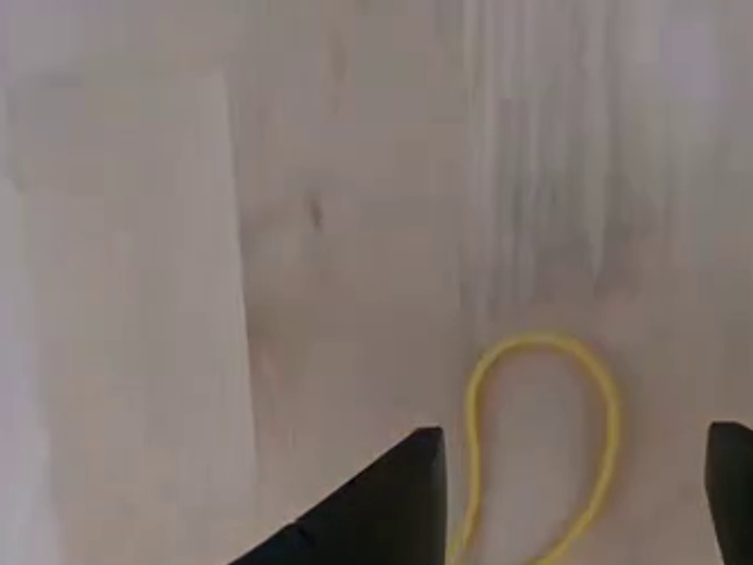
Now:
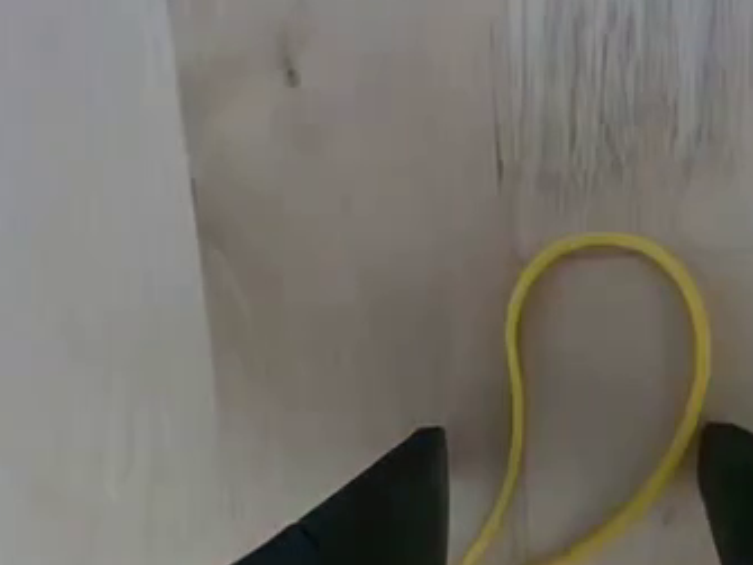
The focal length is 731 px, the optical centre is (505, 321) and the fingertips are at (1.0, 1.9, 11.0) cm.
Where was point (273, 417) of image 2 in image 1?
[299, 467]
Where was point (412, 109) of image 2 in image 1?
[403, 247]
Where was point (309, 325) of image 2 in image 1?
[326, 399]
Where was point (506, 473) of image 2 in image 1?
[466, 515]
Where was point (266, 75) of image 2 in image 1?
[299, 221]
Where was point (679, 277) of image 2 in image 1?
[593, 367]
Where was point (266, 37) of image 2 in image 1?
[298, 196]
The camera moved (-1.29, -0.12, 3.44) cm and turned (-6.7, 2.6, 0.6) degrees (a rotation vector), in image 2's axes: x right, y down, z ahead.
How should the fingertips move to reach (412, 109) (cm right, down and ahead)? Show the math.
Match in image 1: (403, 247)
Lens distortion: small
Without the rotation = (403, 247) rotated by (6.7, -2.6, -0.6) degrees = (365, 160)
Shift in y = 160 − 109 = 51 px
Pixels from centre = 160 − 321 = -161 px
Depth = (focal length × move down − pixels from centre × move ahead) / shift = (731 × (-0.12) − (-161) × 3.44) / 51 = (-87.72 − (-553.84)) / 51 = 466.12 / 51 = 9.1 cm
Right of the camera = (x − centre x) × depth / focal length = (412 − 505) × 9.1 / 731 = -1.2 cm
Down from the camera = (y − centre y) × depth / focal length = (109 − 321) × 9.1 / 731 = -2.6 cm
Offset = (right, down, depth) − fingertips = (-1.2, -2.6, 9.1) − (1.0, 1.9, 11.0) = (-2.2, -4.5, -1.9) cm
Between the fingers? no
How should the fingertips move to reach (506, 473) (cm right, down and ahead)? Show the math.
Match in image 1: (466, 515)
Lens distortion: small
Without the rotation = (466, 515) rotated by (6.7, -2.6, -0.6) degrees = (435, 427)
Shift in x = 435 − 506 = -71 px
Pixels from centre = 435 − 505 = -70 px
Depth = (focal length × move right − pixels from centre × move ahead) / shift = (731 × (-1.29) − (-70) × 3.44) / (-71) = (-942.99 − (-240.8)) / (-71) = -702.19 / (-71) = 9.9 cm
Right of the camera = (x − centre x) × depth / focal length = (506 − 505) × 9.9 / 731 = 0.0 cm
Down from the camera = (y − centre y) × depth / focal length = (473 − 321) × 9.9 / 731 = 2.1 cm
Offset = (right, down, depth) − fingertips = (0.0, 2.1, 9.9) − (1.0, 1.9, 11.0) = (-1.0, 0.2, -1.1) cm
Between the fingers? yes
